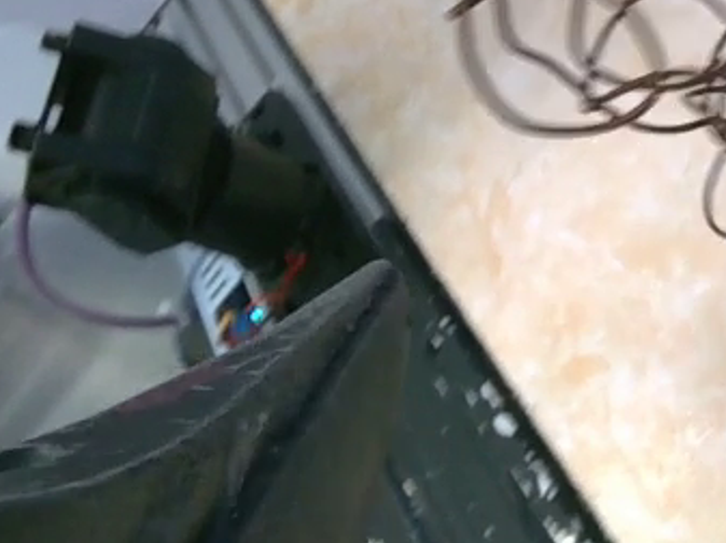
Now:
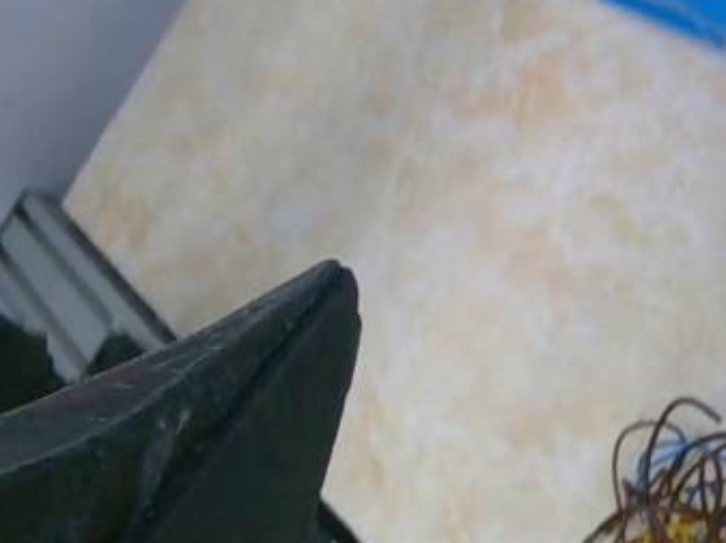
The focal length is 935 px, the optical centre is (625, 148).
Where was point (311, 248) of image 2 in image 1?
[462, 43]
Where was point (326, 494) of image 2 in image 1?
[442, 273]
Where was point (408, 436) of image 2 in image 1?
[529, 235]
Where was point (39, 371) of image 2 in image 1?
[207, 102]
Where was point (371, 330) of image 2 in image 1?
[511, 131]
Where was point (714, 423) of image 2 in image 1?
out of view
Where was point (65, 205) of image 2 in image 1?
out of view
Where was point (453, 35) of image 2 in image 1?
out of view
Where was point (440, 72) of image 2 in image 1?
out of view
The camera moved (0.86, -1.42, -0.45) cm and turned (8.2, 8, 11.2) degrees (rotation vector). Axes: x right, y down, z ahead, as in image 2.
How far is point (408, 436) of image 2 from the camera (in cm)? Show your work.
Match in image 1: (529, 235)
Lens distortion: small
With the camera's turn undone = (529, 235) rotated by (-8.2, -8, -11.2) degrees = (424, 407)
Parallax in y = 407 - 436 = -29 px
Pixels from centre = 407 - 148 = 259 px
Depth = (focal length · move down - pixels from centre · move ahead) / parallax = (935 · (-1.42) - 259 · (-0.45)) / (-29) = (-1327.7 - (-116.55)) / (-29) = -1211.15 / (-29) = 41.8 cm
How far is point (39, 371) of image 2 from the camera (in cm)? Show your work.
Match in image 1: (207, 102)
Lens distortion: too large to triangulate
Depth by eye ≈ 41.0 cm
